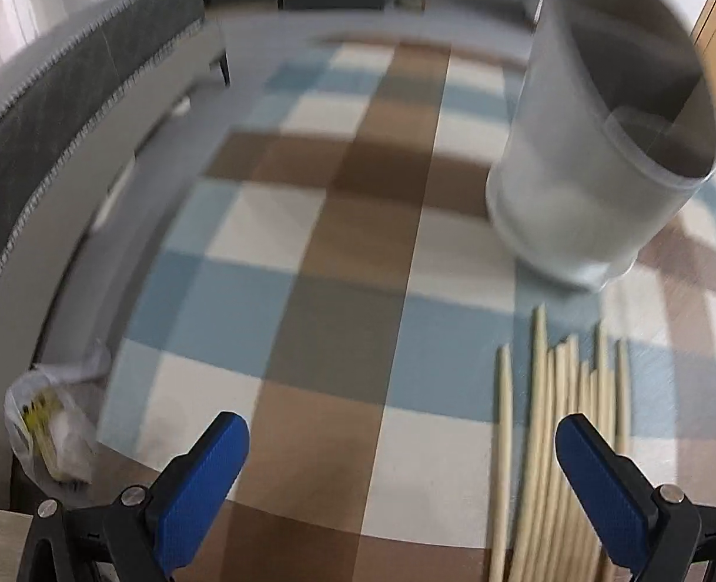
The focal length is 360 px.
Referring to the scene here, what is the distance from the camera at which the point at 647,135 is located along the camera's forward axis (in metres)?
0.114

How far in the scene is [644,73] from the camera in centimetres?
11.6

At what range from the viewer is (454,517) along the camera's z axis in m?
0.138

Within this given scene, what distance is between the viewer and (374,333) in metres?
0.184

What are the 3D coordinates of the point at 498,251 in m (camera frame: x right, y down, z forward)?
(0.085, -0.025, 0.209)

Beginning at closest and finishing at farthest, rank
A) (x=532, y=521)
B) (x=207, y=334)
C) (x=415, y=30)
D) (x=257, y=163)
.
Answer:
(x=532, y=521) → (x=207, y=334) → (x=257, y=163) → (x=415, y=30)

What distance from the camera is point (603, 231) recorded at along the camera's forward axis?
5.75 inches

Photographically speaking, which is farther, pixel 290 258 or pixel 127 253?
pixel 127 253

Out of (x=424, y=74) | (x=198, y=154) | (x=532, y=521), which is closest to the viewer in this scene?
(x=532, y=521)

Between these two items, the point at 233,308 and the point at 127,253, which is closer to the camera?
the point at 233,308

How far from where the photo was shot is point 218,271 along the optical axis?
0.205 meters

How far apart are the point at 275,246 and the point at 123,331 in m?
0.518

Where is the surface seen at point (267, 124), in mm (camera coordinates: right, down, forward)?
(-79, -140, 275)

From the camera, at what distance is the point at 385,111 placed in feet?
0.923

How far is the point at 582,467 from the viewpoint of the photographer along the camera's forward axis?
0.255 ft

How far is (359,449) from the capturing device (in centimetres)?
15.6

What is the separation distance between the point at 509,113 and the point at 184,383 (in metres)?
0.337

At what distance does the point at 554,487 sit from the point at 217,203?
0.863 feet

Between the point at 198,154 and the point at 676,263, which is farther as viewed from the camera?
the point at 198,154

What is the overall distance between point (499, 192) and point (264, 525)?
0.216 metres

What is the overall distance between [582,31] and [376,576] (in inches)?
10.44

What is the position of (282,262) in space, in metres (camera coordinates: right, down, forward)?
(-0.044, -0.017, 0.206)

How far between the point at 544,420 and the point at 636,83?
187 millimetres
